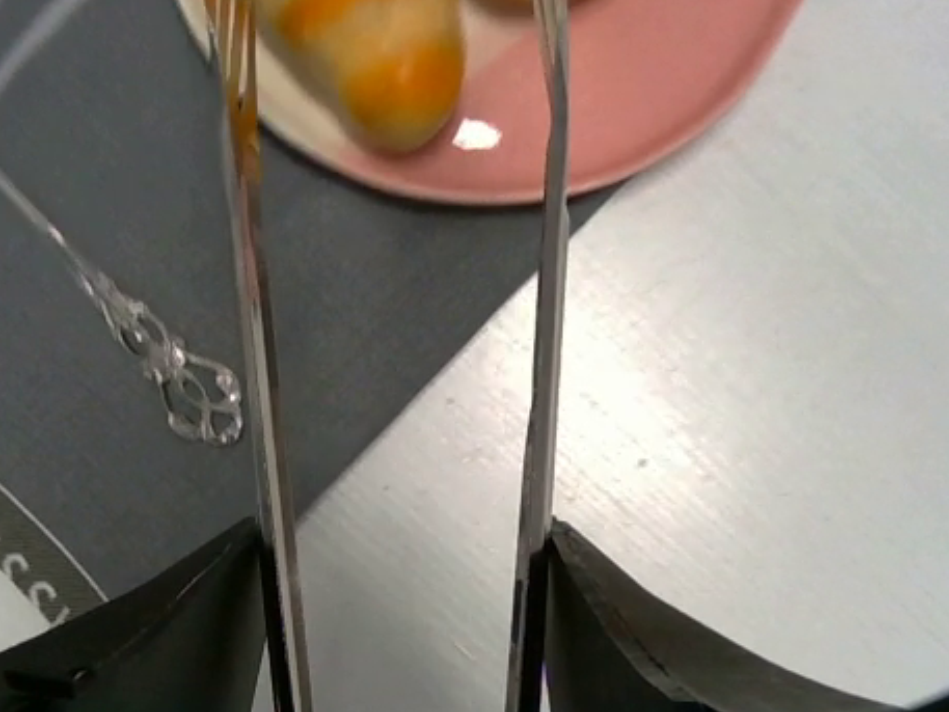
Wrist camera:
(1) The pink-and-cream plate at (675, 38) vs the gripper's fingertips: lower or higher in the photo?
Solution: higher
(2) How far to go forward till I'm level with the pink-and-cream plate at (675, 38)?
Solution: ~7.1 in
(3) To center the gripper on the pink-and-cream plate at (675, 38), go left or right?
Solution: right
